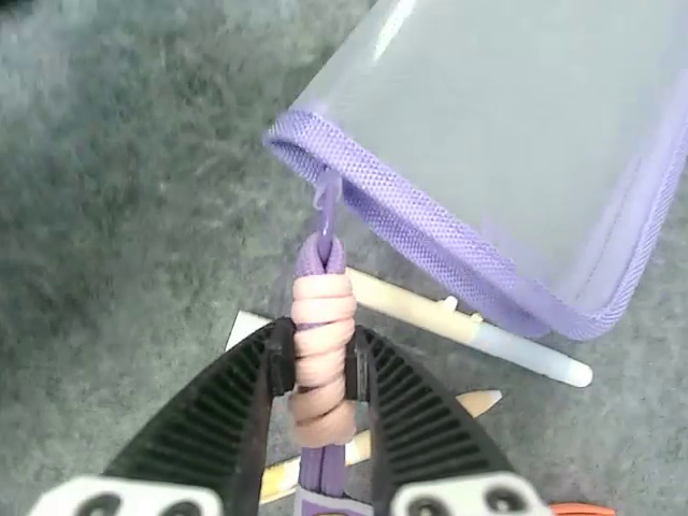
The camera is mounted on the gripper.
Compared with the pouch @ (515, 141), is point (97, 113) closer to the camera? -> Yes.
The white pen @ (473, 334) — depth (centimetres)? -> 20.7 centimetres.
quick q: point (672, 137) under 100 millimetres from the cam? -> No.
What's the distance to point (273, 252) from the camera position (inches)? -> 7.8 inches.
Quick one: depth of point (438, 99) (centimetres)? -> 20.9 centimetres.
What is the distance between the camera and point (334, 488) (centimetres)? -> 12.6 centimetres.
